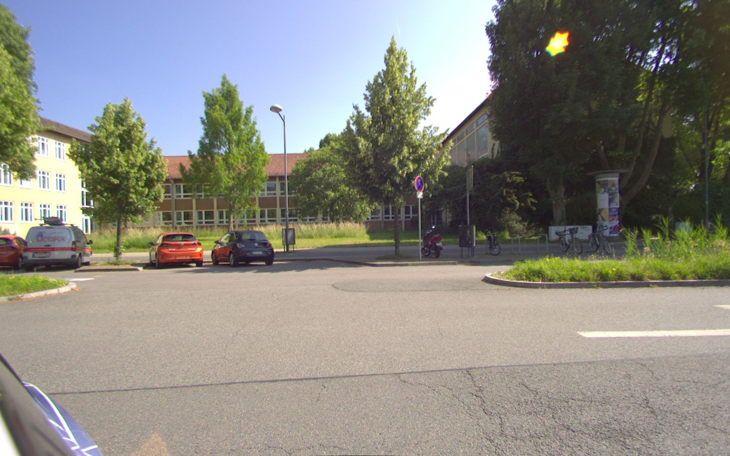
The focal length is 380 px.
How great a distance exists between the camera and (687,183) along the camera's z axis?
28509mm

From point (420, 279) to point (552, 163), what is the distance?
694 inches

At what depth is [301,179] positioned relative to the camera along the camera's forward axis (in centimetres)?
3805

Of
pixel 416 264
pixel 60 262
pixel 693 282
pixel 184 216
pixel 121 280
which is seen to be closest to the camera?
pixel 693 282

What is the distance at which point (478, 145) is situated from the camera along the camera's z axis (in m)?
37.6

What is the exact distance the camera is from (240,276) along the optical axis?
1158 cm

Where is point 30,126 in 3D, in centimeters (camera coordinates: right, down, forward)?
(-810, -240, 935)

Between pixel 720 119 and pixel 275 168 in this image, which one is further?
pixel 275 168

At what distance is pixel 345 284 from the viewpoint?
881 cm

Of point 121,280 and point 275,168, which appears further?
point 275,168

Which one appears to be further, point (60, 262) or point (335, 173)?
point (335, 173)

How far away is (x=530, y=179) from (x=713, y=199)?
10.7 metres

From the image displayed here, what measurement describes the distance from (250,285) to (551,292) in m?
6.62

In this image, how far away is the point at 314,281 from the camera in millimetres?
9513

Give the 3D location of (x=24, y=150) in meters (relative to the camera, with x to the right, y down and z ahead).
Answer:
(-8.24, -1.82, 9.32)

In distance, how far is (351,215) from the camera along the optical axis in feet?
116

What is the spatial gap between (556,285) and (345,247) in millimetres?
16704

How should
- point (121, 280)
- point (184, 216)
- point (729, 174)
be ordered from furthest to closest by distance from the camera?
point (184, 216) → point (729, 174) → point (121, 280)

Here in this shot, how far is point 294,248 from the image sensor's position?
23903 millimetres

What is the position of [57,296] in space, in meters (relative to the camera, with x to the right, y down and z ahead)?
(-6.36, 1.44, 7.99)

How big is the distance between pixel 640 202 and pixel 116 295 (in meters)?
35.0

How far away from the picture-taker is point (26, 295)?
7679mm

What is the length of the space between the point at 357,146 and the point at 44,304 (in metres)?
9.82
